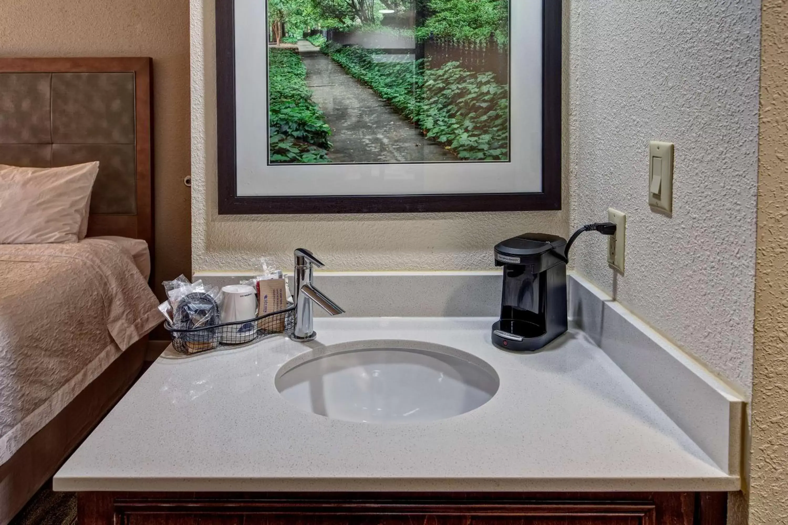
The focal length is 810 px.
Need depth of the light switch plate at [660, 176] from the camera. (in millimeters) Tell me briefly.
The light switch plate at [660, 176] lies at roughly 1258mm from the camera.

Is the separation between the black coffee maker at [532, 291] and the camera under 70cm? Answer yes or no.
No.

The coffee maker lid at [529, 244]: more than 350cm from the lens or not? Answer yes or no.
No.

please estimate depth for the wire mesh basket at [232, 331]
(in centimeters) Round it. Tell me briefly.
From where the picture was taken, the wire mesh basket at [232, 331] is about 152cm away.

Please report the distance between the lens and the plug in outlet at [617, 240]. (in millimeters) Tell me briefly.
The plug in outlet at [617, 240] appears at a camera distance of 1437mm.

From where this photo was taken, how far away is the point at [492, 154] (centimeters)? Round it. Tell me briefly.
The point at [492, 154] has a depth from the camera of 168cm.

